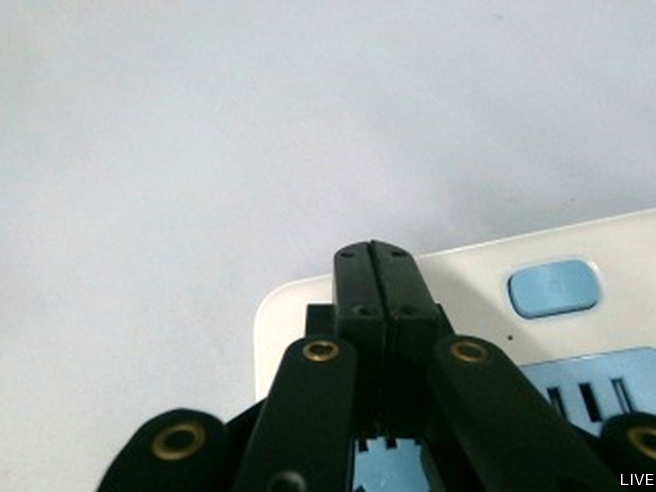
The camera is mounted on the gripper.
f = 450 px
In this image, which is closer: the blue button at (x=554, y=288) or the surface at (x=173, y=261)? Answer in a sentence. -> In the depth comparison of the blue button at (x=554, y=288) and the surface at (x=173, y=261), the closer one is the blue button at (x=554, y=288).
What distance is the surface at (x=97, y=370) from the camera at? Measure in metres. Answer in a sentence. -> Seen from the camera, the surface at (x=97, y=370) lies at a depth of 0.159 m.
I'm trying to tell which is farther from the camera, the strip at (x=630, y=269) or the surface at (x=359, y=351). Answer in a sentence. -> Of the strip at (x=630, y=269) and the surface at (x=359, y=351), the more remote from the camera is the strip at (x=630, y=269).
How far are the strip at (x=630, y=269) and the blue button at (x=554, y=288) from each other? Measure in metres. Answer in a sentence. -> From the strip at (x=630, y=269) to the blue button at (x=554, y=288) it is 0.017 m.
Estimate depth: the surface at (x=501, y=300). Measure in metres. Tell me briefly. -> The surface at (x=501, y=300) is at a depth of 0.104 m.
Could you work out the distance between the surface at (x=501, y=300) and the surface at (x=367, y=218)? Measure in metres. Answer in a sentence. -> The surface at (x=501, y=300) and the surface at (x=367, y=218) sit about 0.061 m from each other.
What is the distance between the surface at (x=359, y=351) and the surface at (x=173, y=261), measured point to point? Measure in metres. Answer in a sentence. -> The estimated distance from the surface at (x=173, y=261) to the surface at (x=359, y=351) is 0.114 m.
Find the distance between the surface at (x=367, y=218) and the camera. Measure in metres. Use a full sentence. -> The distance from the camera to the surface at (x=367, y=218) comes out to 0.155 m.
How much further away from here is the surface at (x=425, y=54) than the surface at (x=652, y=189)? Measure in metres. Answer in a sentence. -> With the surface at (x=652, y=189) set to zero depth, the surface at (x=425, y=54) sits at 0.044 m.
